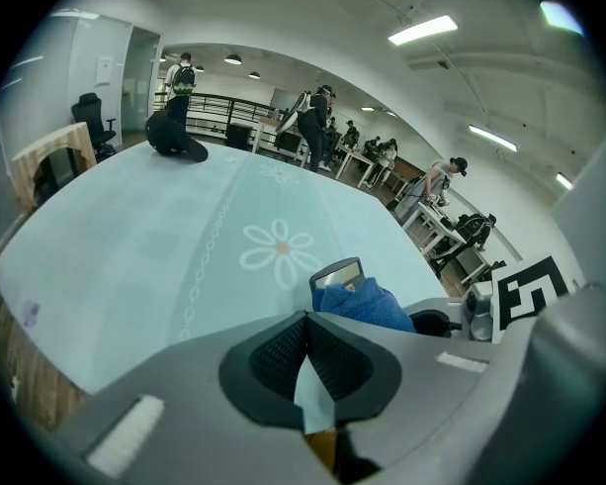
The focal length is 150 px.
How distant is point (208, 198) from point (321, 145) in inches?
95.47

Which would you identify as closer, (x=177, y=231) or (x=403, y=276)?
(x=177, y=231)

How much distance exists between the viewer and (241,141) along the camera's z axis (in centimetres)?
245.5

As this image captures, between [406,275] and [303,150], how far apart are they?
3781 millimetres

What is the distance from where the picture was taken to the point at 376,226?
493 mm

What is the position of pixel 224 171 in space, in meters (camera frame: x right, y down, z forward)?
(-0.232, -0.208, 0.388)

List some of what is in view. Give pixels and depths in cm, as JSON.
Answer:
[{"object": "calculator", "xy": [339, 275], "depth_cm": 21.4}, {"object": "cloth", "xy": [365, 304], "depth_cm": 13.3}]

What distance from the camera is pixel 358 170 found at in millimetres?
5050

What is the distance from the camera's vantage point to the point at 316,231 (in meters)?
0.340

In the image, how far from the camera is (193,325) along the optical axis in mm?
135

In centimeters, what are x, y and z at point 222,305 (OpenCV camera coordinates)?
(-9.9, 7.8, 16.5)

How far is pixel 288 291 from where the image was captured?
0.211m

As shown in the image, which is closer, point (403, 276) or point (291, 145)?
point (403, 276)

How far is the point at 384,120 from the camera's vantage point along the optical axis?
399.7cm

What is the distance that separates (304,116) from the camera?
1797mm

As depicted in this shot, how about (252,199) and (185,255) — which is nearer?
(185,255)

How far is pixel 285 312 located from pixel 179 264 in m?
0.161

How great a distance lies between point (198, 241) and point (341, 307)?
0.228 meters
